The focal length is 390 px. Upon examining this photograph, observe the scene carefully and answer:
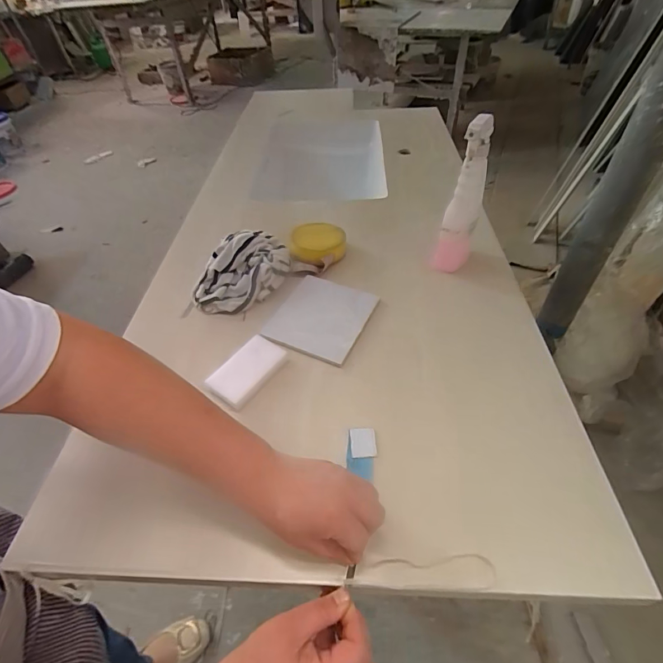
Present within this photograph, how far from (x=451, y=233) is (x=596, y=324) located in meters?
0.777

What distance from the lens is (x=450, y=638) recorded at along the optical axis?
94.7cm

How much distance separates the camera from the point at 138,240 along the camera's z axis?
82.25 inches

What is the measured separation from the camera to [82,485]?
15.82 inches

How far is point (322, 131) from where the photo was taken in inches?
45.21

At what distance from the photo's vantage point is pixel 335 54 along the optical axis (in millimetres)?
2064

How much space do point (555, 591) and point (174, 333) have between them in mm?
560

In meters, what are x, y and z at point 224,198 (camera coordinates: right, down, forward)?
(-0.257, -0.322, 0.906)

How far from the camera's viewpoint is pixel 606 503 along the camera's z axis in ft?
1.372

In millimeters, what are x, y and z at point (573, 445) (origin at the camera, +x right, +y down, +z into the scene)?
(282, 131, 462)

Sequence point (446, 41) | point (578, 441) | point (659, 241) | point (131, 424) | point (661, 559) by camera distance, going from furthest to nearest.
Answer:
point (446, 41)
point (659, 241)
point (661, 559)
point (578, 441)
point (131, 424)

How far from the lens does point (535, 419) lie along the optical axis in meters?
0.483

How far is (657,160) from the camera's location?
2.411 feet

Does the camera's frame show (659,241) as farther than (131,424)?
Yes

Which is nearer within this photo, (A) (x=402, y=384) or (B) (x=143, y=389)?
(B) (x=143, y=389)

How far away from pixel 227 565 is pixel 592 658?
972 mm

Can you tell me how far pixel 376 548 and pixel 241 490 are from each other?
0.492ft

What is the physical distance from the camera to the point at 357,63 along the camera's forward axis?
206.5 cm

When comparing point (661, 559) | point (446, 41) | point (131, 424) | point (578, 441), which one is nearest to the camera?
point (131, 424)

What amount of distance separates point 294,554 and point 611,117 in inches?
81.40

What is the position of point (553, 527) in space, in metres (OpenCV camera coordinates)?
(0.228, 0.199, 0.409)

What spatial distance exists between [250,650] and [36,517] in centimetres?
24.9

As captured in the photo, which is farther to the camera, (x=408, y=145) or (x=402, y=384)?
(x=408, y=145)
